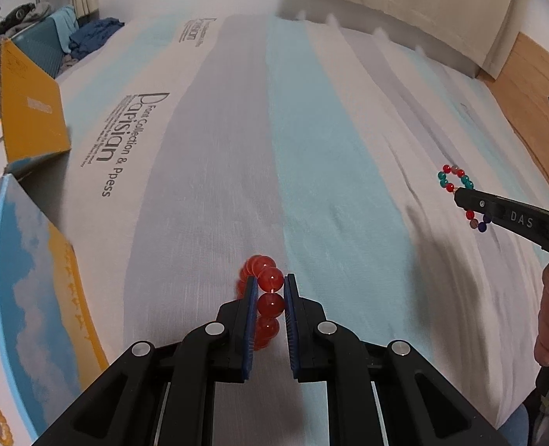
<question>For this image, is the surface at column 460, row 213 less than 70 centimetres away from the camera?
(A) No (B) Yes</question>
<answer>B</answer>
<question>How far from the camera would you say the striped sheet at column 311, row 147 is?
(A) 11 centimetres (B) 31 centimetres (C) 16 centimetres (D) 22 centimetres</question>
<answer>B</answer>
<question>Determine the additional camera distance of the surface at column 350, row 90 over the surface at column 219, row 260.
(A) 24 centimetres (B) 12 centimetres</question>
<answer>A</answer>
